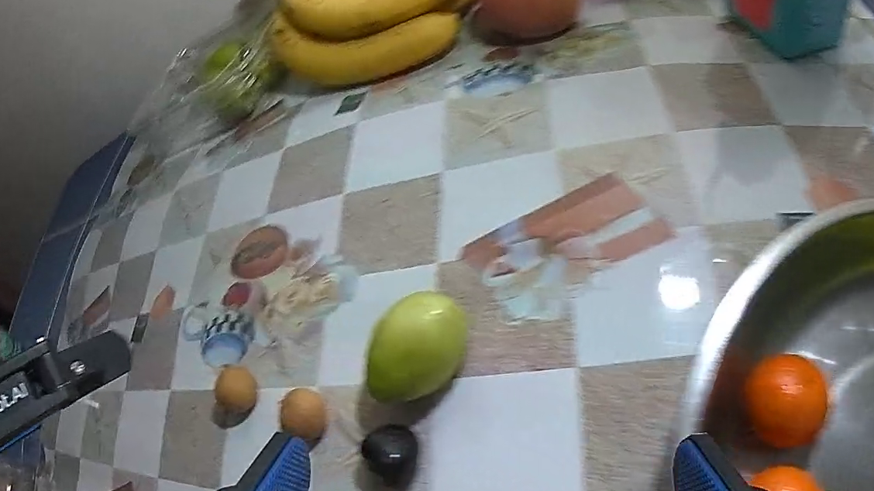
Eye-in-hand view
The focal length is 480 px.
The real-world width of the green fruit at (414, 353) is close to 1.6 in.
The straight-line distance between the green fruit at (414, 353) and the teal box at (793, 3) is 11.6 in.
